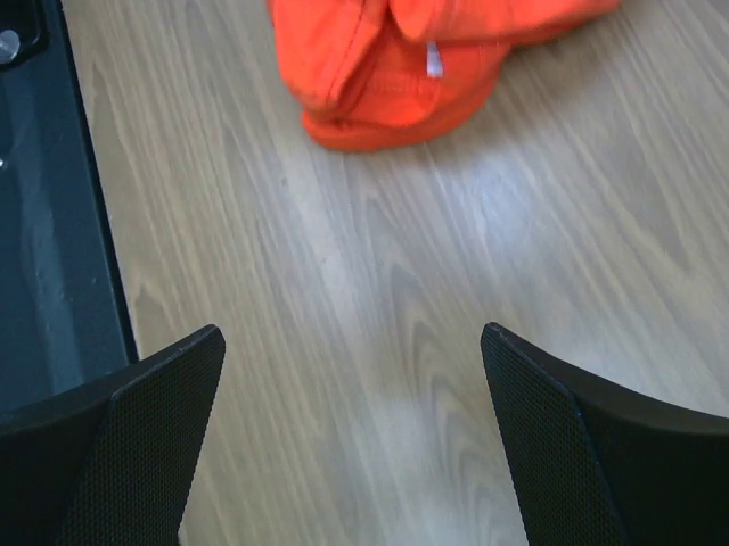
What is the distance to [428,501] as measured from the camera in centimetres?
23.7

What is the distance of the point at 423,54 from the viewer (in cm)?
21.4

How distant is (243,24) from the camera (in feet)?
1.026

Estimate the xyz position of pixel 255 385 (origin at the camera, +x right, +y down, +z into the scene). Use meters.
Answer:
(-0.069, 0.067, 0.273)

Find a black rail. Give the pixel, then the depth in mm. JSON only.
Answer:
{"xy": [46, 228], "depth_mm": 339}

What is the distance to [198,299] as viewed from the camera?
29.3 centimetres

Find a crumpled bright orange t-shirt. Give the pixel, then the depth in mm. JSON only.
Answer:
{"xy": [422, 57], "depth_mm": 216}

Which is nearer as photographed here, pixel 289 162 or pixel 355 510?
pixel 355 510

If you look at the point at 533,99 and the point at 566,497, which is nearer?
the point at 566,497

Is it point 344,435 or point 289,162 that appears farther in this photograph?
point 289,162

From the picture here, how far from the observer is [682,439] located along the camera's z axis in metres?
0.054

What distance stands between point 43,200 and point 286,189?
20.8 centimetres

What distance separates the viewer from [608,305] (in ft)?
0.740

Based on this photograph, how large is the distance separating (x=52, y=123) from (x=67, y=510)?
38.1 centimetres

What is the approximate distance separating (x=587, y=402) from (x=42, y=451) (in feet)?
0.298

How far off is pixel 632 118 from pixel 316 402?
0.765ft

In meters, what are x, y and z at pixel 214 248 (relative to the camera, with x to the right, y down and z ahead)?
(-0.101, -0.018, 0.295)

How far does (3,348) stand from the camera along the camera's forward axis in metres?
0.333

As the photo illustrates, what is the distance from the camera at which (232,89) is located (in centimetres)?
30.8
